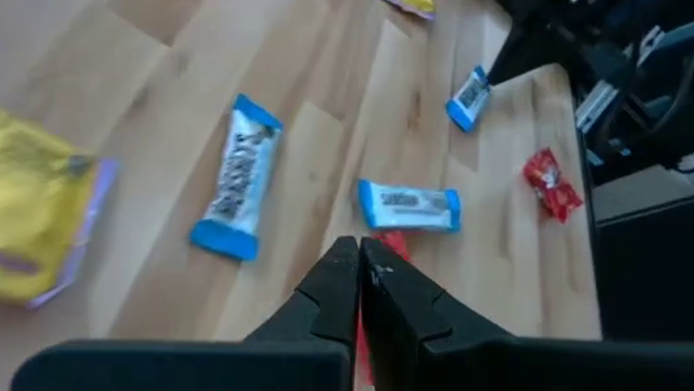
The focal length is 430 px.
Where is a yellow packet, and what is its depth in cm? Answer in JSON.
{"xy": [4, 188], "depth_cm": 15.9}
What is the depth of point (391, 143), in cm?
32.7
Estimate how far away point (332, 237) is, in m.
0.26
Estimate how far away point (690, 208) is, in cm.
155.4
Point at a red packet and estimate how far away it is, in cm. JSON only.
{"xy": [543, 170], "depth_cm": 43.7}
